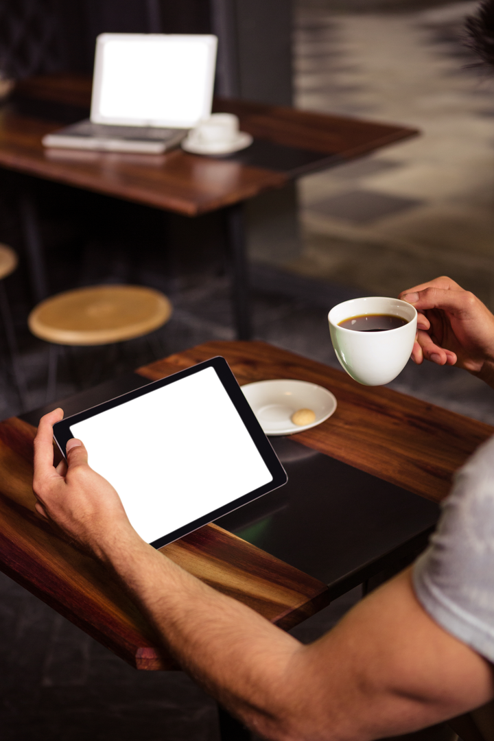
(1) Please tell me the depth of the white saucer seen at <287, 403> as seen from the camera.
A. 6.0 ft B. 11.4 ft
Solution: A.
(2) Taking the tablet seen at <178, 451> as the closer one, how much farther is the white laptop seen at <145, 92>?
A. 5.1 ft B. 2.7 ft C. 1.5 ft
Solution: A.
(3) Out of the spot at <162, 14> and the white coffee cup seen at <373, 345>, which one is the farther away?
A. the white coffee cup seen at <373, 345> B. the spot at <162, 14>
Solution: B.
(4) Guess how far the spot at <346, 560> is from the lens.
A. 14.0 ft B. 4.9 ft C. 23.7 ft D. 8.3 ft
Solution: B.
